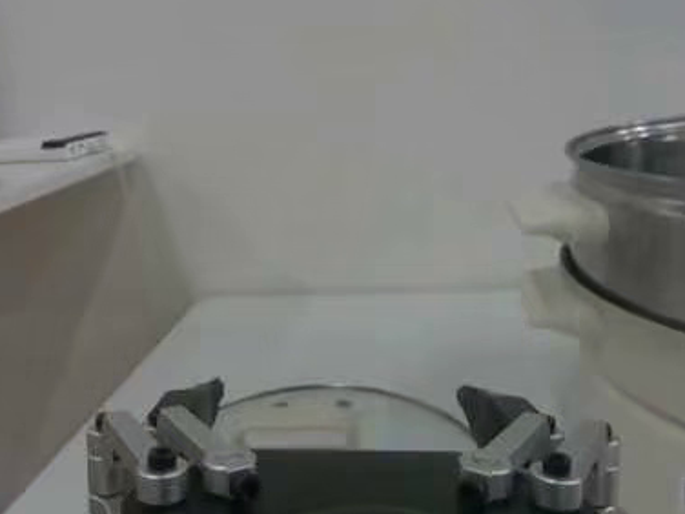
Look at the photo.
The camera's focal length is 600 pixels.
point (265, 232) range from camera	77.3 cm
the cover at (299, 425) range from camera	52.1 cm
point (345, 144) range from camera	72.6 cm
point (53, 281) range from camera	84.8 cm
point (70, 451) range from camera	51.9 cm
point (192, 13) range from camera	70.6 cm
